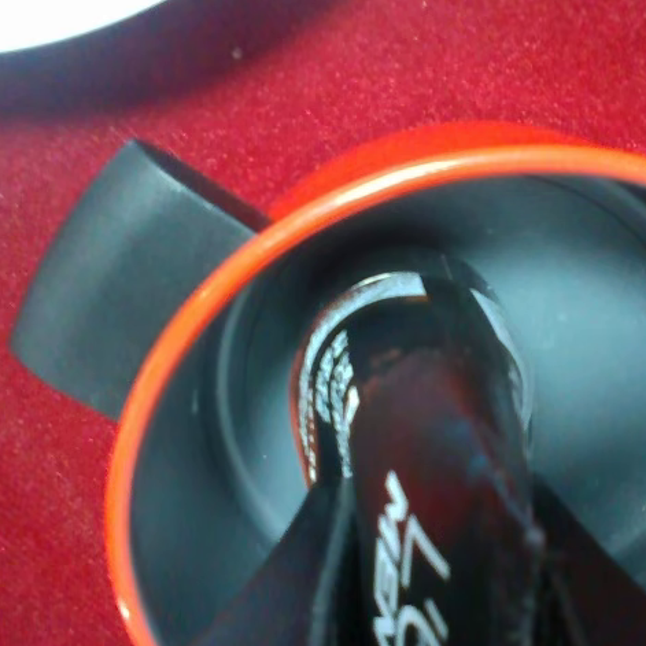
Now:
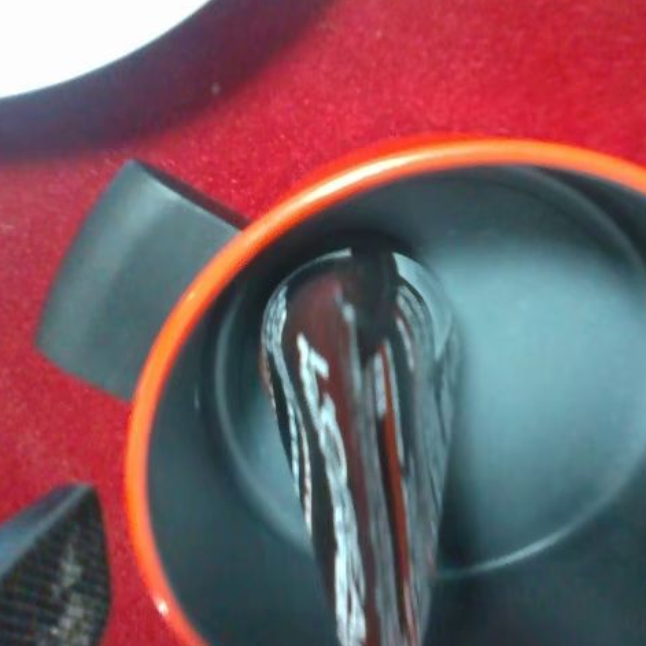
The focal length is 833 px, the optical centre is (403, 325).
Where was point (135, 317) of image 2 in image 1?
[128, 322]
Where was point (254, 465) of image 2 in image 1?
[253, 468]
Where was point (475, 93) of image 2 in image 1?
[527, 78]
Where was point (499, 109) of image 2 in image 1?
[554, 96]
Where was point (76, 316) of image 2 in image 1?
[60, 316]
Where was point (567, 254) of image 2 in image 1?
[615, 263]
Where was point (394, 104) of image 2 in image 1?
[435, 85]
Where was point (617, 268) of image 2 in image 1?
out of view
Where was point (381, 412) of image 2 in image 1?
moved
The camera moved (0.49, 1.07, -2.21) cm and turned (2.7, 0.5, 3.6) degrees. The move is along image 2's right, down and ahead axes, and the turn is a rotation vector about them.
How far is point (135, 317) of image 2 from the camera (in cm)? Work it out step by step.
Same point in image 1: (128, 322)
Lens distortion: small
Corrected for the turn = (128, 322) rotated by (-2.7, -0.5, -3.6) degrees = (121, 379)
Parallax in y = 379 − 317 = 62 px
Pixels from centre = 379 − 325 = 54 px
Depth = (focal length × move down − pixels from centre × move ahead) / parallax = (833 × 1.07 − 54 × (-2.21)) / 62 = (891.31 − (-119.34)) / 62 = 1010.65 / 62 = 16.3 cm
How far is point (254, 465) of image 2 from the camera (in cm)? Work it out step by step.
Same point in image 1: (253, 468)
Lens distortion: small
Corrected for the turn = (253, 468) rotated by (-2.7, -0.5, -3.6) degrees = (255, 519)
Parallax in y = 519 − 465 = 54 px
Pixels from centre = 519 − 325 = 194 px
Depth = (focal length × move down − pixels from centre × move ahead) / parallax = (833 × 1.07 − 194 × (-2.21)) / 54 = (891.31 − (-428.74)) / 54 = 1320.05 / 54 = 24.4 cm
